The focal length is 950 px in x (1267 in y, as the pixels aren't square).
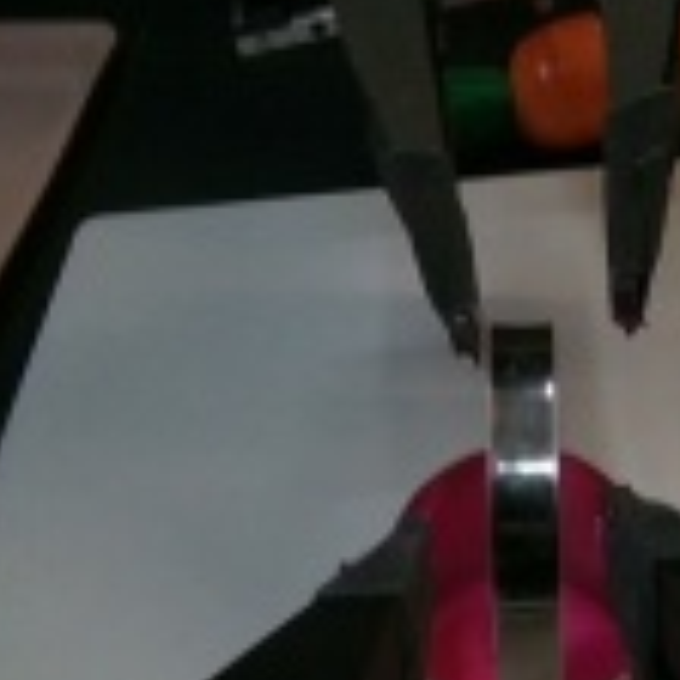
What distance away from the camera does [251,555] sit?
0.250 metres

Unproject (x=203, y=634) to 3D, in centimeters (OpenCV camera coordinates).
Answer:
(-3.2, 5.4, 23.7)

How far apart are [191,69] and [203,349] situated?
0.164 meters

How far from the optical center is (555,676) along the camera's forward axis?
0.482 feet

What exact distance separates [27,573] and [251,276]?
0.107 meters

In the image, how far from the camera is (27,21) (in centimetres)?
50.0

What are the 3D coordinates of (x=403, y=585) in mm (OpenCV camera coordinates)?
(8, 22, 113)

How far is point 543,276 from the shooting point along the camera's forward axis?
30.8 centimetres

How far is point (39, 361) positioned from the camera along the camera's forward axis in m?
0.318

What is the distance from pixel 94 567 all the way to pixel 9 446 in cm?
5.3

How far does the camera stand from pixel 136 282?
33.9 cm

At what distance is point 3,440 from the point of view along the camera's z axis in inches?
11.62

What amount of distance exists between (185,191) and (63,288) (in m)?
0.058

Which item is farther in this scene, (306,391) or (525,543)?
(306,391)

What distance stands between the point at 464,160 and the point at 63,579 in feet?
0.599

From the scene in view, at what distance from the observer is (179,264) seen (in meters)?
0.341

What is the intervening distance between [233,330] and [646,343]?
0.130m

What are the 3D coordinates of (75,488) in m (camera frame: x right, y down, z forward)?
(-0.071, 0.031, 0.277)

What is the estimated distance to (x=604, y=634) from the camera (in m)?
0.201
